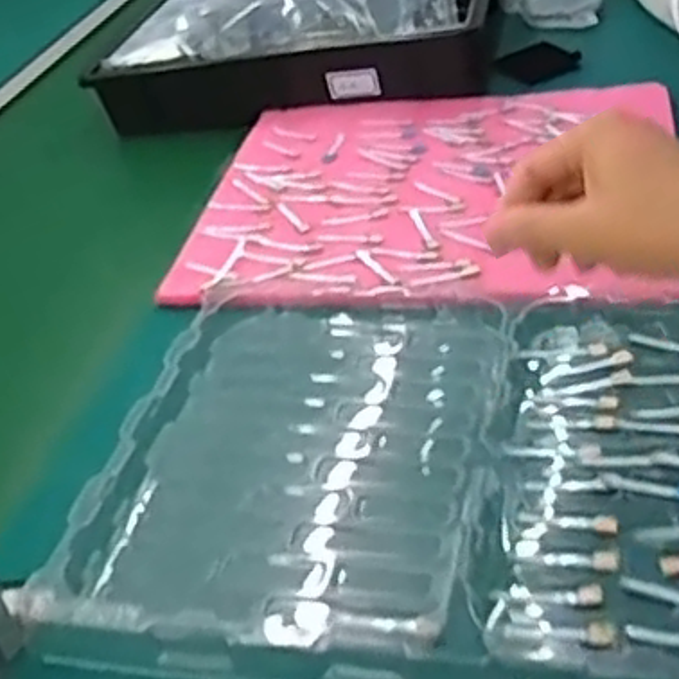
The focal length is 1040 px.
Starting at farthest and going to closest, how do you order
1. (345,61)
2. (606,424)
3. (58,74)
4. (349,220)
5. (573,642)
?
(58,74), (345,61), (349,220), (606,424), (573,642)

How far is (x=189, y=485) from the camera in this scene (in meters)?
0.687

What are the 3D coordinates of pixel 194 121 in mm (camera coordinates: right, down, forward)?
(-157, -237, 1131)

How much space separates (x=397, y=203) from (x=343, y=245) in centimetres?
7.2

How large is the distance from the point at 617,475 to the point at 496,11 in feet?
2.551

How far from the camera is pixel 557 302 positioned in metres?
0.723

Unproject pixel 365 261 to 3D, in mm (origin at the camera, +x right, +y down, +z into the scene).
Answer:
(21, -63, 837)

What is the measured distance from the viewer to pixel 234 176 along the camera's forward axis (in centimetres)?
98.2

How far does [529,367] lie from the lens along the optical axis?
0.702m

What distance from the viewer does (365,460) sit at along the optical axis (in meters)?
0.681

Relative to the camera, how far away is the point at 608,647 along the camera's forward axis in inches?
21.11

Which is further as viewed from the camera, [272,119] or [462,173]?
[272,119]

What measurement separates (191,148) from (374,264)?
1.473 feet

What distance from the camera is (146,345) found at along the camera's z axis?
82.6 cm

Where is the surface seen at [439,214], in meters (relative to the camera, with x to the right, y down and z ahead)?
(0.084, -0.105, 0.870)

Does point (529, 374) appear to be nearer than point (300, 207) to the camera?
Yes

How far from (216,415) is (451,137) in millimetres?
399

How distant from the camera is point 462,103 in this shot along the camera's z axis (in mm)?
1040

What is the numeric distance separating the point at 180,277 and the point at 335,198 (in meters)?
0.156

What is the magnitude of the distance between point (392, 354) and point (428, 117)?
361mm

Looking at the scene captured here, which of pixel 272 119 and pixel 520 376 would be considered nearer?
pixel 520 376

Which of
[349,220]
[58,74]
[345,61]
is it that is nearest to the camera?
[349,220]

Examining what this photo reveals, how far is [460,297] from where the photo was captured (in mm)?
776
